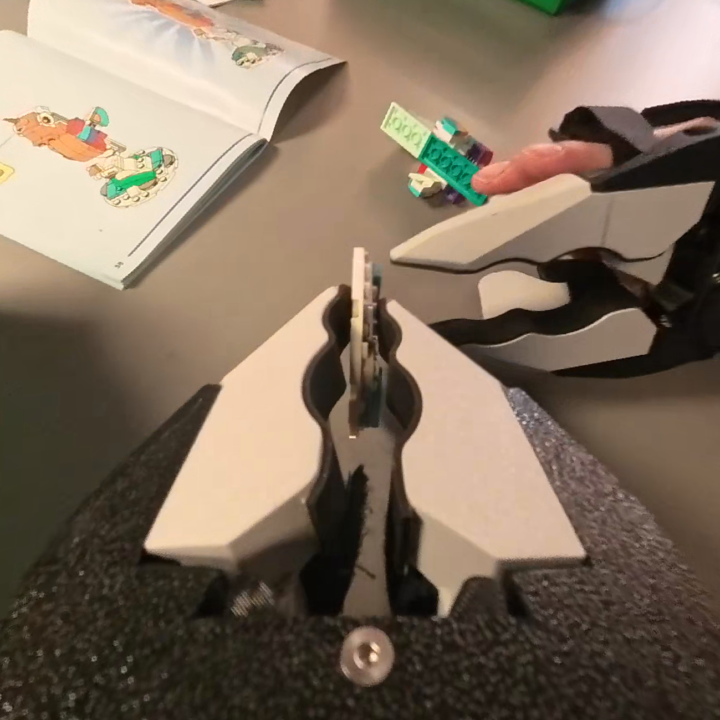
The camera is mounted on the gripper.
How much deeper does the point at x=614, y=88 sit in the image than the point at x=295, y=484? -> Approx. 282mm.
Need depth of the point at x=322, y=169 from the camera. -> Approx. 258mm.
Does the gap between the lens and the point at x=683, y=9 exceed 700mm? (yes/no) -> No.
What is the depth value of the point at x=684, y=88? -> Approx. 373mm.
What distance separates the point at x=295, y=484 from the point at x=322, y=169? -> Approx. 227mm.
